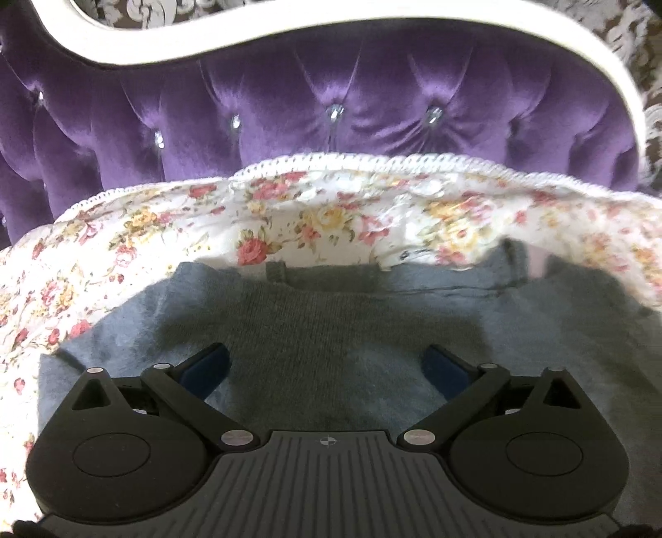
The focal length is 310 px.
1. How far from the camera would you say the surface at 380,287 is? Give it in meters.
Depth: 0.169 meters.
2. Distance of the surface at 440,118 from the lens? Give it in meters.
Approximately 0.242 meters.
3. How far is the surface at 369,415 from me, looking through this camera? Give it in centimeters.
The camera is 12.3 centimeters from the surface at 369,415.
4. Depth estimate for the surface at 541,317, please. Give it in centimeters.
15.2 centimeters.
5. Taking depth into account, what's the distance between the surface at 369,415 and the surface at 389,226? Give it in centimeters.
roughly 12.5 centimeters
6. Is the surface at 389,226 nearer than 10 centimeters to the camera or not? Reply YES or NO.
NO.
